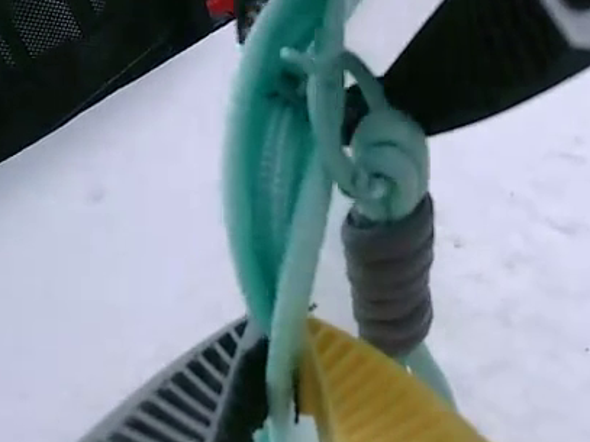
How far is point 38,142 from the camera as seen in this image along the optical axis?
1.808 feet

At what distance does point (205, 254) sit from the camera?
1.300 feet

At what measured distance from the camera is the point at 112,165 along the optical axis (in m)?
0.49

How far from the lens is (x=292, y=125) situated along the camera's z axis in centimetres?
11.8

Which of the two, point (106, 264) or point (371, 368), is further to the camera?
point (106, 264)

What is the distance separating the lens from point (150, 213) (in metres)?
0.44

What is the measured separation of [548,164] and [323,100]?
297 millimetres

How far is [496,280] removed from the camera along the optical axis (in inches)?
12.76

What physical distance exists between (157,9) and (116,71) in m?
0.08

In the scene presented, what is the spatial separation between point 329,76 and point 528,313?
23.0cm

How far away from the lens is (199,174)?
1.502ft

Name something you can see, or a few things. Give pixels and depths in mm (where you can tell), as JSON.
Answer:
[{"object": "teal pouch", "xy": [273, 145], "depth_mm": 118}, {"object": "grey bead", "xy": [387, 270]}]

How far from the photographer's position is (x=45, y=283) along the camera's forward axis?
418 mm

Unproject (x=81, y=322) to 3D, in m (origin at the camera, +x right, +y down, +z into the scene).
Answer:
(-0.123, 0.058, 0.383)

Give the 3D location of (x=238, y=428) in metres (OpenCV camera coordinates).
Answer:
(-0.009, 0.033, 0.105)

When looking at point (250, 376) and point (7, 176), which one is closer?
point (250, 376)

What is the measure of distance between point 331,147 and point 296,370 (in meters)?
0.04

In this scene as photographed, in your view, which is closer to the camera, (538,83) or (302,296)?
(538,83)
